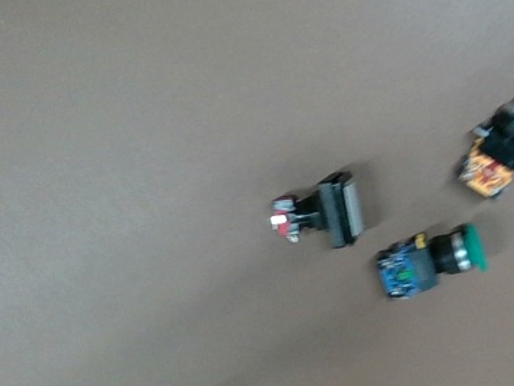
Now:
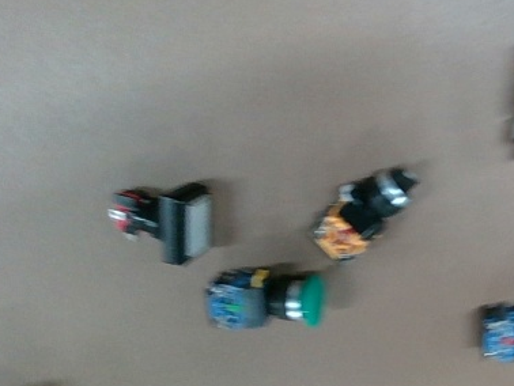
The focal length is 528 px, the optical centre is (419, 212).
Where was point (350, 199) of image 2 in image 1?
[486, 134]
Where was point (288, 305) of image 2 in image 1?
[455, 256]
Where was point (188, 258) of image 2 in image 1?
[353, 238]
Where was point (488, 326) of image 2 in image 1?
out of view
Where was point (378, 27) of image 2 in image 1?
out of view
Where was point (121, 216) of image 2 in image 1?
[282, 220]
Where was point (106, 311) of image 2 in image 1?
[283, 324]
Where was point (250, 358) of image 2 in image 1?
[425, 330]
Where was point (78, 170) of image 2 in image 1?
[232, 193]
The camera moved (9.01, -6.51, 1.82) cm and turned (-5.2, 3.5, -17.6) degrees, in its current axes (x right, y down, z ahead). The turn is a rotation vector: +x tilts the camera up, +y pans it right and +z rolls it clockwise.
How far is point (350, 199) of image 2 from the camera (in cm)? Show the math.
Same point in image 1: (486, 134)
Lens distortion: small
Without the rotation = (486, 134) rotated by (5.2, -3.5, 17.6) degrees = (483, 105)
Shift in x = 483 - 350 = 133 px
Pixels from centre = 483 - 419 = 64 px
Depth = (focal length * move right - pixels from centre * move ahead) / shift = (528 * 9.01 - 64 * 1.82) / 133 = (4757.28 - 116.48) / 133 = 4640.8 / 133 = 34.9 cm
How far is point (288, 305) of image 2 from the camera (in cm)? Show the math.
Same point in image 1: (455, 256)
Lens distortion: small
Without the rotation = (455, 256) rotated by (5.2, -3.5, 17.6) degrees = (415, 213)
Shift in x = 415 - 288 = 127 px
Pixels from centre = 415 - 419 = -4 px
Depth = (focal length * move right - pixels from centre * move ahead) / shift = (528 * 9.01 - (-4) * 1.82) / 127 = (4757.28 - (-7.28)) / 127 = 4764.56 / 127 = 37.5 cm
